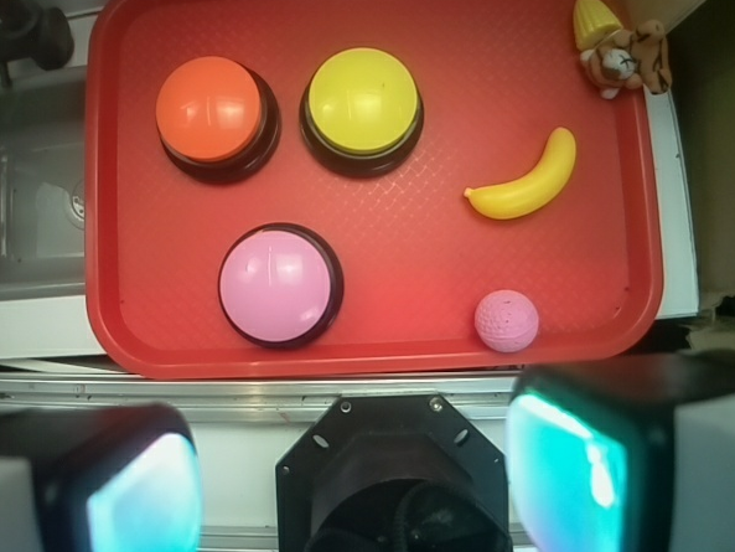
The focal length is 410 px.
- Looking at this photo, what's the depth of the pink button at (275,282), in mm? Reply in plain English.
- 253 millimeters or so.
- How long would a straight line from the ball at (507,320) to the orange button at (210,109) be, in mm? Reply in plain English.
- ~231 millimeters
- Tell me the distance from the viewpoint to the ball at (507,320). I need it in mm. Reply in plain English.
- It's 263 millimeters away.
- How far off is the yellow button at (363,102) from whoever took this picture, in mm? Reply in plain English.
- I'd say 257 millimeters.
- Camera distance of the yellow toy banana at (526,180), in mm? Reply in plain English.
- The yellow toy banana at (526,180) sits about 276 millimeters away.
